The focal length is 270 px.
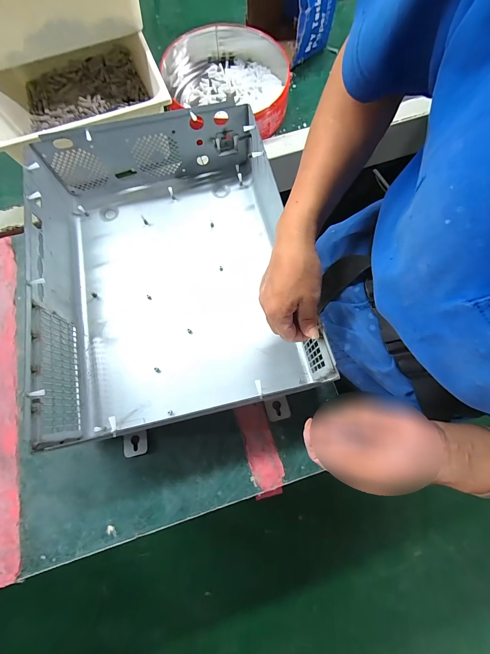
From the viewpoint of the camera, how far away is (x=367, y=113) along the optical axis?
242mm

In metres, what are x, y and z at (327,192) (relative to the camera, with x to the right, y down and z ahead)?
(0.077, -0.126, 0.255)

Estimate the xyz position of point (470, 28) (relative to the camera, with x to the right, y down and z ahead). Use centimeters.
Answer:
(11.9, -15.8, 14.4)

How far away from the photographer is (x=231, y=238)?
46.2 cm

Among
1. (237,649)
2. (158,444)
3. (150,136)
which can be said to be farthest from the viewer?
(237,649)

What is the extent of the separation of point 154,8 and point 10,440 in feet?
2.961

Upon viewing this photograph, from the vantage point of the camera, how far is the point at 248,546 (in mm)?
948

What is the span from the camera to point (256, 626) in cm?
85.2

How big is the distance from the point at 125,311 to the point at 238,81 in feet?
1.739

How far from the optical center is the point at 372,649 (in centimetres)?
86.2

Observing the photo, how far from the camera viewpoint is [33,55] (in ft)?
1.372

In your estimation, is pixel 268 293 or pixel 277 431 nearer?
pixel 268 293

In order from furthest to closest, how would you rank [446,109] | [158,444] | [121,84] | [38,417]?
[121,84] → [158,444] → [38,417] → [446,109]

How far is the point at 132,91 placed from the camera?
53.8cm

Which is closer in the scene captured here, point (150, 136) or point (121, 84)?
point (150, 136)

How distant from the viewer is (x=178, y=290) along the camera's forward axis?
0.434m

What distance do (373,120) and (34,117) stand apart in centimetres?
61.4

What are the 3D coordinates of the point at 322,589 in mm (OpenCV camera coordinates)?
(249, 845, 879)

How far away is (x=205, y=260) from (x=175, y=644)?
3.764ft

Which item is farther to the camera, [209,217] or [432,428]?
[209,217]

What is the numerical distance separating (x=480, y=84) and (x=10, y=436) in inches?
22.37

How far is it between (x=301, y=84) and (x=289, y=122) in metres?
0.115

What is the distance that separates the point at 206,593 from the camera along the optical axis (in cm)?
88.7
